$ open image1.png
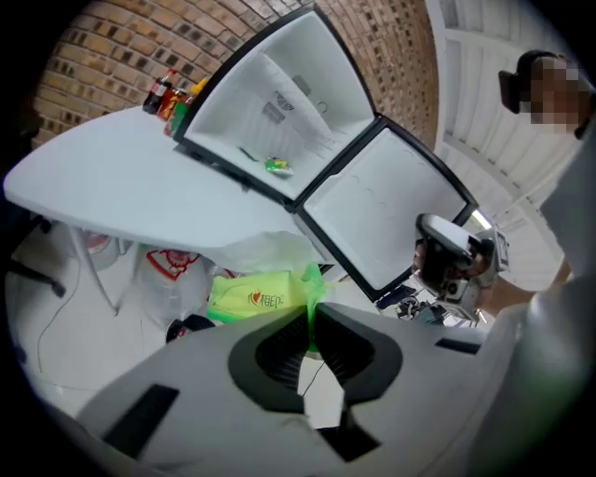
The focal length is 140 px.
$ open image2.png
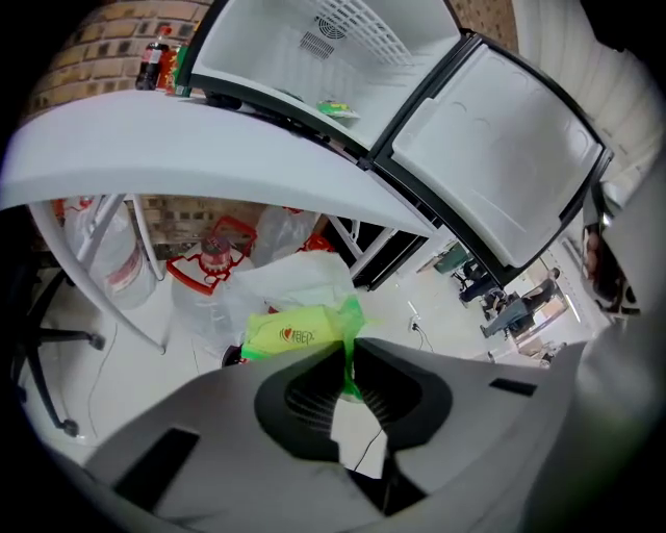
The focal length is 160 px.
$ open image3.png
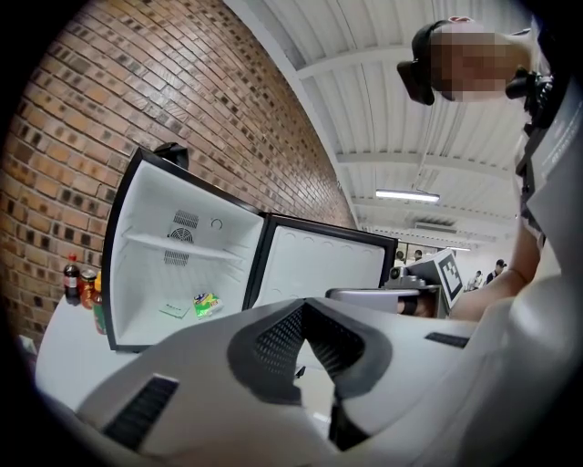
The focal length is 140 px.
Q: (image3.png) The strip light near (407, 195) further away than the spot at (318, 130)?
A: Yep
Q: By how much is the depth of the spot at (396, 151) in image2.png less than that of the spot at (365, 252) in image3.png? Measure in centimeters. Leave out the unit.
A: 9.8
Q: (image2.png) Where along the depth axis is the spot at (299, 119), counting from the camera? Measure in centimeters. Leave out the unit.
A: 21.7
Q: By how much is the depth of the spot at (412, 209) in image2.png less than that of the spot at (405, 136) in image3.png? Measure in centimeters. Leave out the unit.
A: 93.3
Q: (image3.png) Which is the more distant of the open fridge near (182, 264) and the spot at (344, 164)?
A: spot at (344, 164)
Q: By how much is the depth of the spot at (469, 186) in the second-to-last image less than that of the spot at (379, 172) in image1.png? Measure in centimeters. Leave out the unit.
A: 15.1
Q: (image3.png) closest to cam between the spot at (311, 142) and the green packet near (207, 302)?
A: green packet near (207, 302)
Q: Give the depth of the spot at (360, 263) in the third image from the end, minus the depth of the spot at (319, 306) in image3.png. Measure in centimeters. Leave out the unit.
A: 28.3
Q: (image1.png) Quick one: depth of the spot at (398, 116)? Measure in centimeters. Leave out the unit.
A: 76.5
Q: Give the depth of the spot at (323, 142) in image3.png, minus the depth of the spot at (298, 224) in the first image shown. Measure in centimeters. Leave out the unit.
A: 102.8
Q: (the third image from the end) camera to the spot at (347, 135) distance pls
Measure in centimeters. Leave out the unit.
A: 41.2
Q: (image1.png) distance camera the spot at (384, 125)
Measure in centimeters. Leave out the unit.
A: 34.6
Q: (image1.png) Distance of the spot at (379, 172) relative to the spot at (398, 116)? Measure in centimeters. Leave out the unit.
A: 93.8
